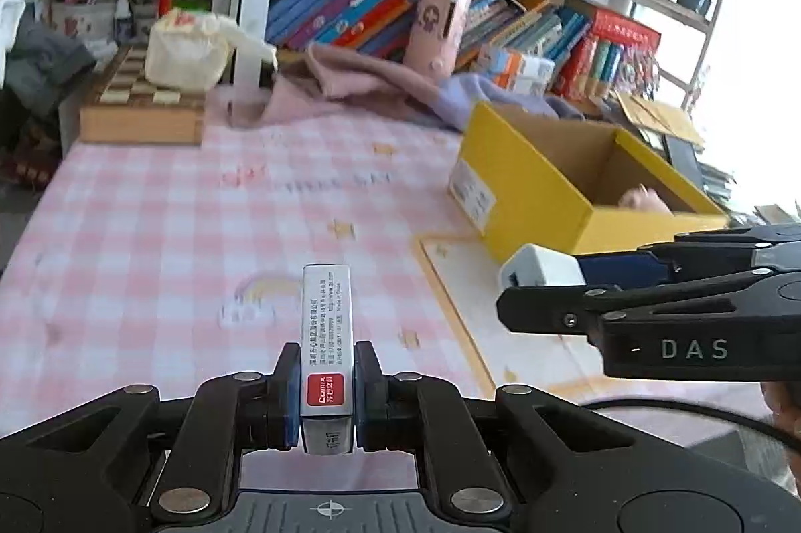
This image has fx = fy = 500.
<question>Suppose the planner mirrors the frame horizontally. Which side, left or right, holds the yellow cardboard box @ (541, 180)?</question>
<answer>left</answer>
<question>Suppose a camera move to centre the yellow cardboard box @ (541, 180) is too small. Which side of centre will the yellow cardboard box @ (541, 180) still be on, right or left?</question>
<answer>right</answer>
